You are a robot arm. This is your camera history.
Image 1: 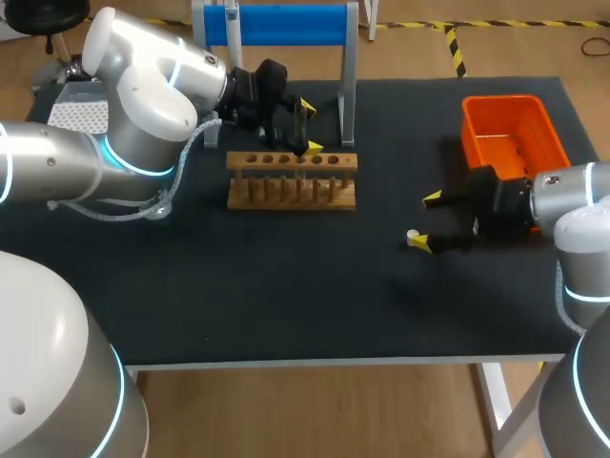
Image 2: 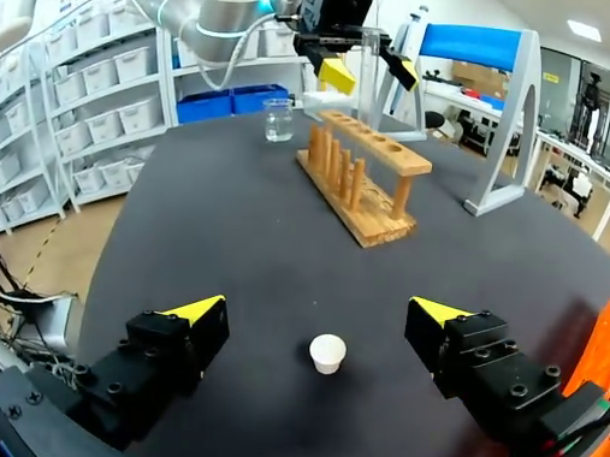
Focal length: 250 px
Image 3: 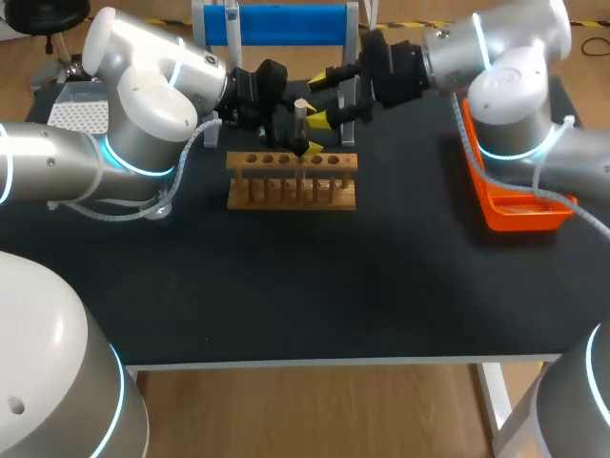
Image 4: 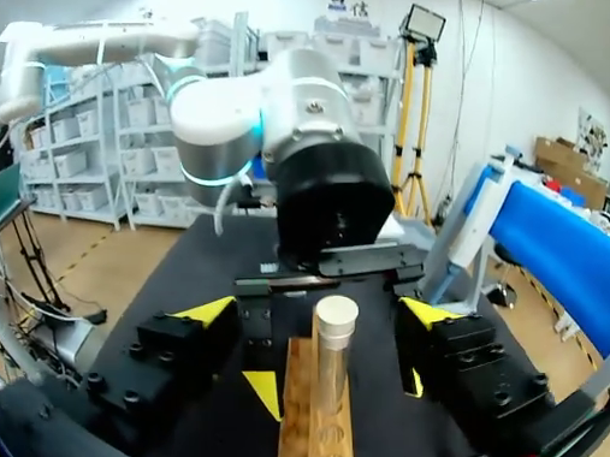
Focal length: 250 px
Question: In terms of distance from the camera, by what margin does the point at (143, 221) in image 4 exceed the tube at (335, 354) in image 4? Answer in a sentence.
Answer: It's 1951 mm farther away.

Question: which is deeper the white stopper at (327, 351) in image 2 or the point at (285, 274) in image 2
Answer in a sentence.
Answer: The point at (285, 274) in image 2, it's more distant.

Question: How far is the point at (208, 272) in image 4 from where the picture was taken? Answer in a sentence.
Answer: I'd say 494 mm.

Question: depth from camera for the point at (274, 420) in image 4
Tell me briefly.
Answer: Roughly 236 mm from the viewpoint.

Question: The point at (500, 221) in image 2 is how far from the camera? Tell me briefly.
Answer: 271 mm.

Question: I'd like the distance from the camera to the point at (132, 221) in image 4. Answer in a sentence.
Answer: It's 2088 mm away.

